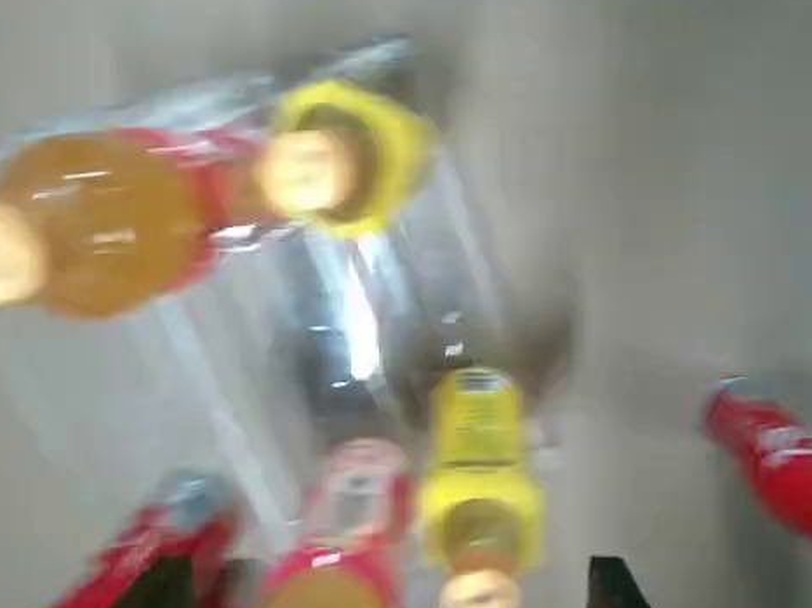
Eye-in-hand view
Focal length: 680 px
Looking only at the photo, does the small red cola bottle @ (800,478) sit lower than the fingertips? No.
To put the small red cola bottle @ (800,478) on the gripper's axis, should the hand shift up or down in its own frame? You'd move down.
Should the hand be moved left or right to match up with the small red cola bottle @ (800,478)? The answer is right.
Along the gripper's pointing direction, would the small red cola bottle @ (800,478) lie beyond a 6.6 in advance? yes
